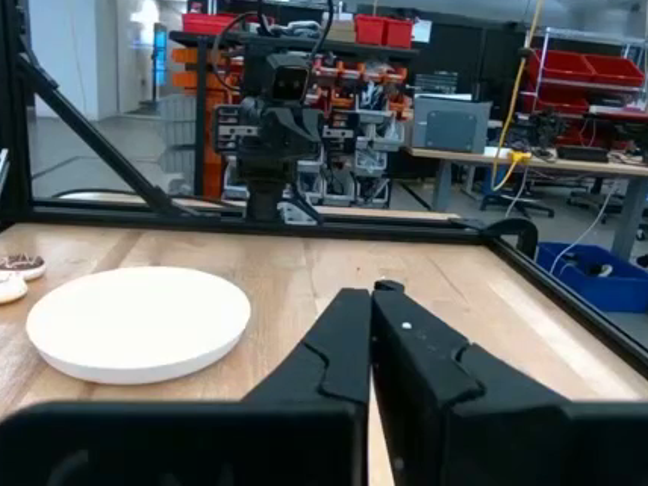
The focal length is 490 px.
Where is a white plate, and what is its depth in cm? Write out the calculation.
Pixel: (133, 326)
Endpoints: (26, 325), (246, 325)
Span in pixels = 246 - 26 = 220 px
Real span ≈ 18.1 cm
Distance = focal length · real span / span in pixels = 490 · 18.1 / 220 = 40.3 cm
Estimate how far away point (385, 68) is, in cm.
217.0
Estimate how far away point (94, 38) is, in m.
4.372
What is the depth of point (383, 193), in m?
2.342
